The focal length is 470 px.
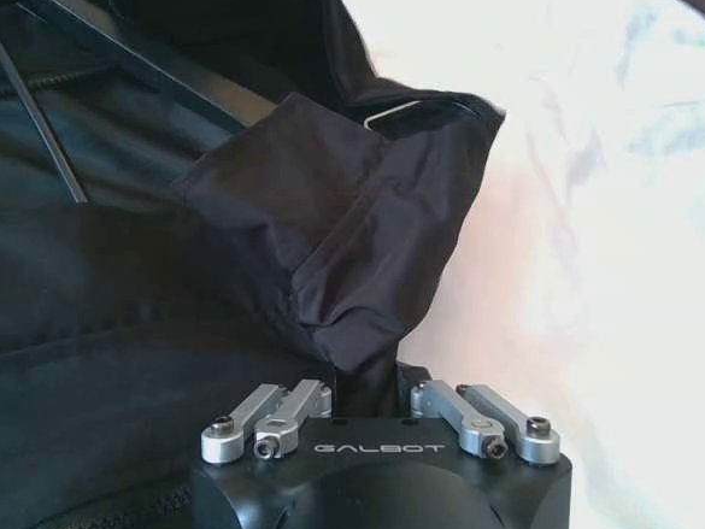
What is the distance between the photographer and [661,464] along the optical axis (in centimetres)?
26.7

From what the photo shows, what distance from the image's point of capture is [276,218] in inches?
7.69

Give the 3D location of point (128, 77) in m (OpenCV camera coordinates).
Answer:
(-0.128, -0.107, 0.265)

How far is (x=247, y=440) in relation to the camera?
12.6 cm

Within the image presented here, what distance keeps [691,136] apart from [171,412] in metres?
0.71

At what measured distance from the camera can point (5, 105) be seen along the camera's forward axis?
0.782 ft

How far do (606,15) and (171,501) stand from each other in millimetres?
1063

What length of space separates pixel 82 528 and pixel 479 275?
0.25 meters

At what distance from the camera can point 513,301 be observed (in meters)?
0.31

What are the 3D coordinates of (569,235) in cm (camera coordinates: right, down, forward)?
(17.2, -2.3, 37.8)

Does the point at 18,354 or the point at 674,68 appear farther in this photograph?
the point at 674,68

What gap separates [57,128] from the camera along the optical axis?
0.24 metres

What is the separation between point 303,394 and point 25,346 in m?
0.11

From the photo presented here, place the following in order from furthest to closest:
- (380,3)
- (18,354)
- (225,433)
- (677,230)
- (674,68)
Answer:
(674,68) > (380,3) > (677,230) > (18,354) > (225,433)

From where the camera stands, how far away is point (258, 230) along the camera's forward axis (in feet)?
0.65

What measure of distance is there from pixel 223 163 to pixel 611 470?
25.3 centimetres

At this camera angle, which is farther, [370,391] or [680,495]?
[680,495]

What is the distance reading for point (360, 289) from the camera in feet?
0.61

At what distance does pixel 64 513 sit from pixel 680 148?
0.68 m

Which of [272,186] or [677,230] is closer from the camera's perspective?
[272,186]

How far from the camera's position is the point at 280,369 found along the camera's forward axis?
0.20m

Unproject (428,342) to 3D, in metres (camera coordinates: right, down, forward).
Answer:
(0.042, 0.044, 0.266)

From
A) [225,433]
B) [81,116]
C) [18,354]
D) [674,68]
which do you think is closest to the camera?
[225,433]
